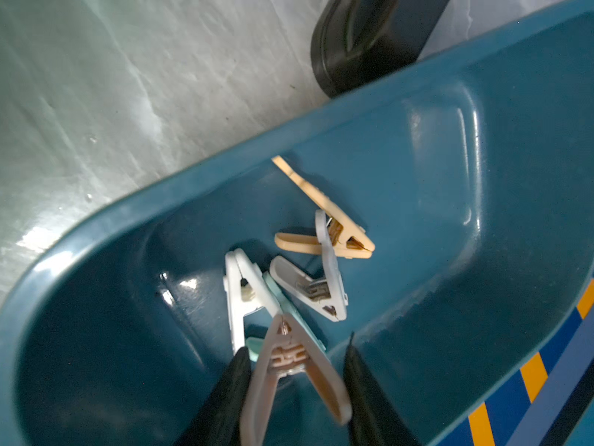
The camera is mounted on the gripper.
**If we only count the gripper's forward direction, how far is the dark teal tray located at <527, 194> from the fingertips? Reply in plain English.**
8.7cm or so.

**What lateral offset separates the dark teal tray located at <527, 194> from the gripper's fingertips? Reply in plain English.**
14.5cm right, more or less.

